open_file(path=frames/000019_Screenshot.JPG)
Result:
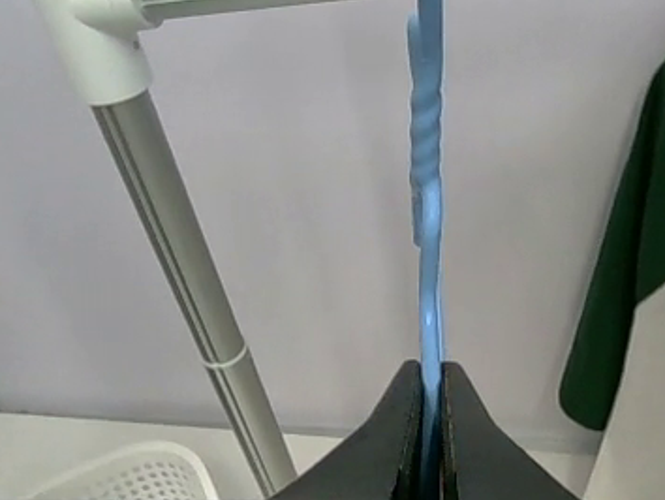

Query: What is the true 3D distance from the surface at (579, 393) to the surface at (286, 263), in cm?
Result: It comes to 26.6 cm.
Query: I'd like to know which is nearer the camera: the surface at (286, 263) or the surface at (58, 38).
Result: It's the surface at (58, 38).
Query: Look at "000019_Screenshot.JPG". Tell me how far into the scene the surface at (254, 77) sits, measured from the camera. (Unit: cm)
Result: It's about 52.5 cm away.
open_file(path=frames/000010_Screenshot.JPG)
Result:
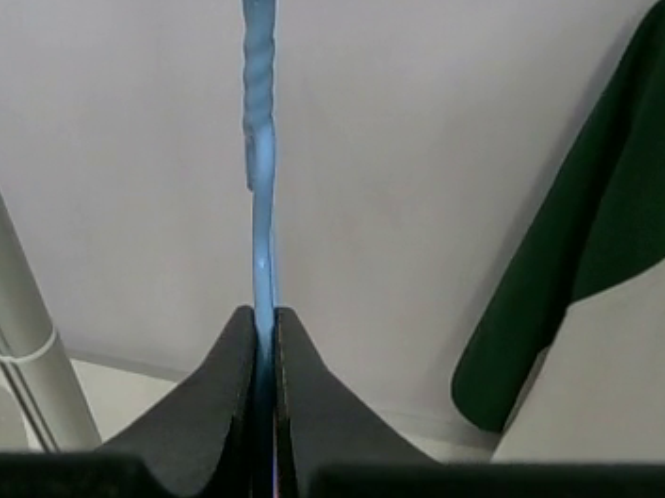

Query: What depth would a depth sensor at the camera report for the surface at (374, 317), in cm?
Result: About 56.4 cm.
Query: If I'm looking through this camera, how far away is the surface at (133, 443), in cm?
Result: About 7.8 cm from the camera.
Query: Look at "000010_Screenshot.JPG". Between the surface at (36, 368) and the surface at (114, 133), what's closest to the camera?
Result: The closer one is the surface at (36, 368).
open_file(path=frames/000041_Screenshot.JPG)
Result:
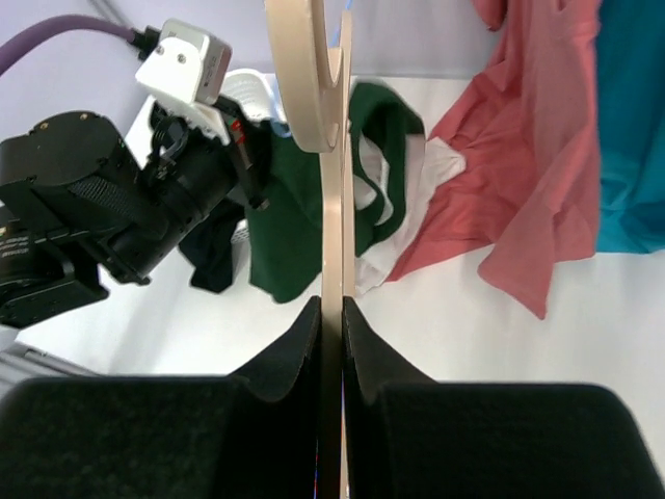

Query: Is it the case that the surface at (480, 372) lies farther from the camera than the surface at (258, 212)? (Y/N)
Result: Y
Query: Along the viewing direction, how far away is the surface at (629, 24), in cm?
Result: Its depth is about 45.7 cm.
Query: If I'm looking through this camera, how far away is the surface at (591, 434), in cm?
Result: 3.2 cm from the camera.
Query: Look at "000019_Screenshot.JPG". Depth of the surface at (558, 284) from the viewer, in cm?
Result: Its depth is about 57.3 cm.
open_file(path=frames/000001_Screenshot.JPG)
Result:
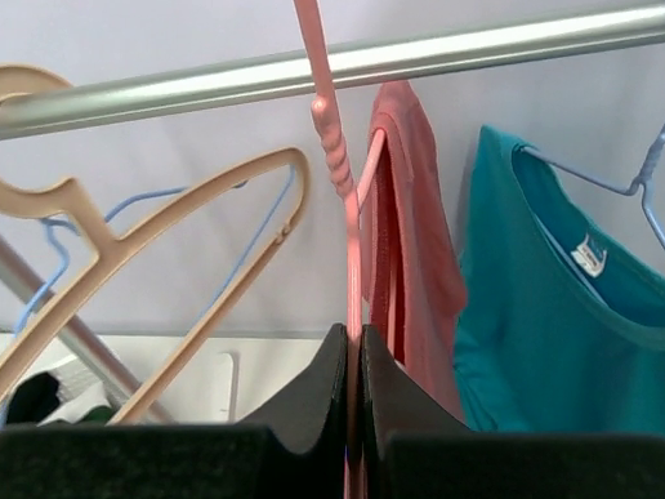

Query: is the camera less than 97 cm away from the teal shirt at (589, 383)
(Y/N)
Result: Y
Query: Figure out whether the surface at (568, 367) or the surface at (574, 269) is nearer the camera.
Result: The surface at (574, 269).
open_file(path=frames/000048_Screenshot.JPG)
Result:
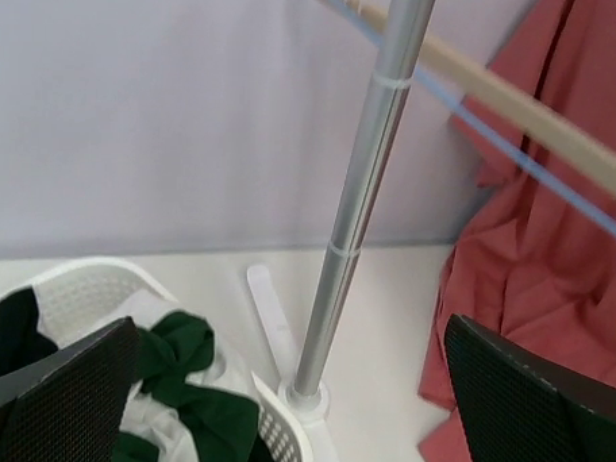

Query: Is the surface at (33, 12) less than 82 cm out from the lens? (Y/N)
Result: Y
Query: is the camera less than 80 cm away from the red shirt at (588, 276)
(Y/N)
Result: Y
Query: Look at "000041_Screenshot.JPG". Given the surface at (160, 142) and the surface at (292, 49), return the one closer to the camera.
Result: The surface at (292, 49) sits closer.
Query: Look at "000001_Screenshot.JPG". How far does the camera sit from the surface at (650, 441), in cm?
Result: Its depth is about 3.2 cm.
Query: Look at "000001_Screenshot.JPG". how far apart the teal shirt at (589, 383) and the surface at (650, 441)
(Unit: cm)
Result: Roughly 43.2 cm.
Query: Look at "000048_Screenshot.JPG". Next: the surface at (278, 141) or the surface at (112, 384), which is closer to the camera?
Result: The surface at (112, 384), it seems.
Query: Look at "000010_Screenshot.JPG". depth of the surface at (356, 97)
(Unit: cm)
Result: 42.6 cm, roughly.
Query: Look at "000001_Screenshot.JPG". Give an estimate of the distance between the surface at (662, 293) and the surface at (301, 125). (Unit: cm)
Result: Estimated: 36.2 cm.
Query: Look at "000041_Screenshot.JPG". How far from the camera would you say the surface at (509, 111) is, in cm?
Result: 67.2 cm, roughly.
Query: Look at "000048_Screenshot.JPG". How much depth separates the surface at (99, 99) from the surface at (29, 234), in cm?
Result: by 11.3 cm
